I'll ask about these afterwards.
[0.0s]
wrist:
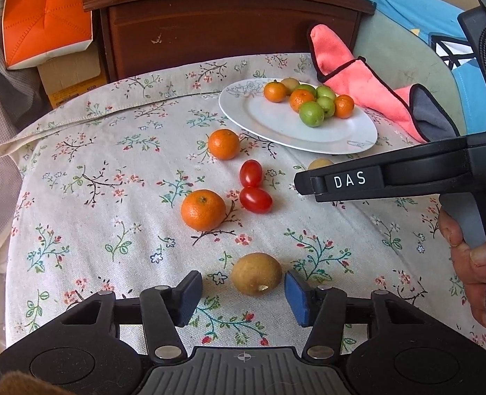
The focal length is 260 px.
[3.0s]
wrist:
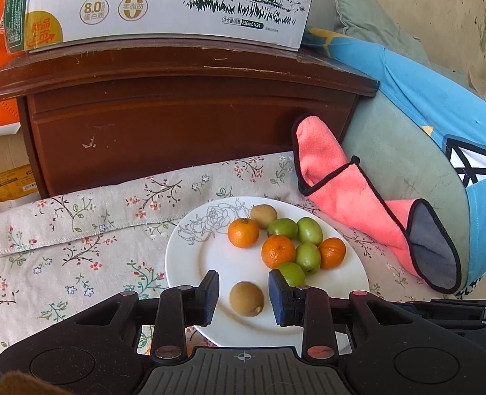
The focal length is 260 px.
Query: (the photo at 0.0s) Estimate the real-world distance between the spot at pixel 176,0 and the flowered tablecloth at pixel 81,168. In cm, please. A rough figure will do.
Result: 25
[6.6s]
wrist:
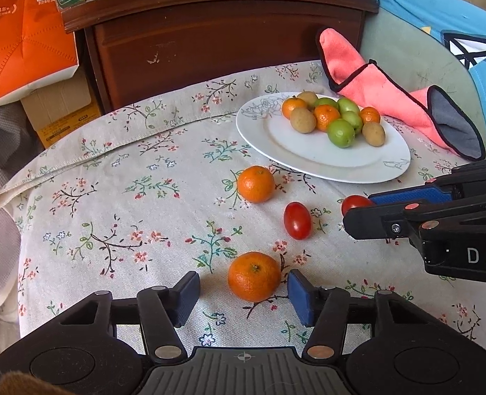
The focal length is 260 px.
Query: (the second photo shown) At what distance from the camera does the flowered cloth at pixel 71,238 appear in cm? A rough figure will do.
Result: 22
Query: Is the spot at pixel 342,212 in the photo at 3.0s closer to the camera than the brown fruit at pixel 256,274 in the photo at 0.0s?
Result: nope
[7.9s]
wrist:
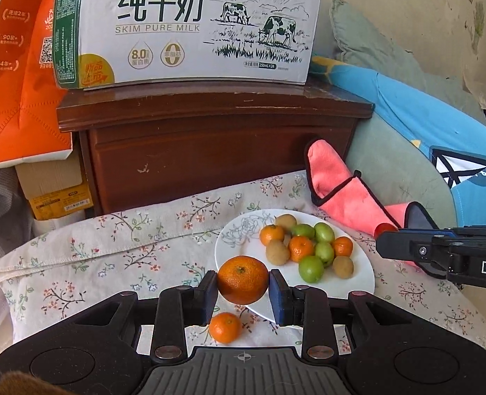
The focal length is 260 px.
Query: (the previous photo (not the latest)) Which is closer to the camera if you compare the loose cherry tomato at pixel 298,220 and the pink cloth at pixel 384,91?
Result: loose cherry tomato
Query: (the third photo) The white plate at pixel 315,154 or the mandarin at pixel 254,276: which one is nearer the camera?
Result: mandarin
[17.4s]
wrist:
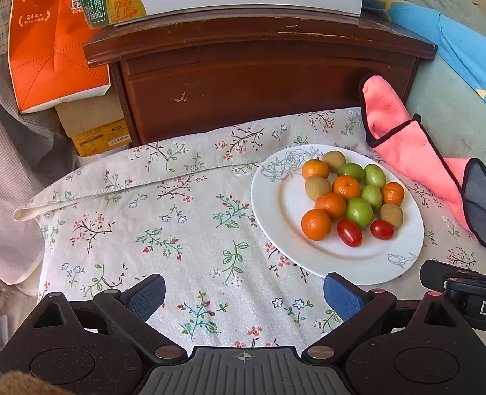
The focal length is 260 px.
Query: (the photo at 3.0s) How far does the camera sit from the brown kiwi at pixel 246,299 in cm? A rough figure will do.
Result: 19
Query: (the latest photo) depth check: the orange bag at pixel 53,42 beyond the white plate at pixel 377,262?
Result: yep
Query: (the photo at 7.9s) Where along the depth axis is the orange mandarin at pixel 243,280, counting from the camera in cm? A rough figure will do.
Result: 13
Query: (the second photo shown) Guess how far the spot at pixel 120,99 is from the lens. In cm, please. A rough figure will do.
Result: 22
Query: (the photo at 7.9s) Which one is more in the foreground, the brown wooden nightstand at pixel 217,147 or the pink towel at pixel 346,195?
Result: brown wooden nightstand
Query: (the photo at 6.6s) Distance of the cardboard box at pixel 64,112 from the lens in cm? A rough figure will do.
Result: 35
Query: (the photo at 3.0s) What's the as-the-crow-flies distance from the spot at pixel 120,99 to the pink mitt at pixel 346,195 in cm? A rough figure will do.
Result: 31
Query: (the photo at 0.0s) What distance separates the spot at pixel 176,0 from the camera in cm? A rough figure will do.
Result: 27
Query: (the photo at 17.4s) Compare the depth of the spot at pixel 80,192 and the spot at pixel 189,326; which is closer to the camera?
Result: spot at pixel 189,326
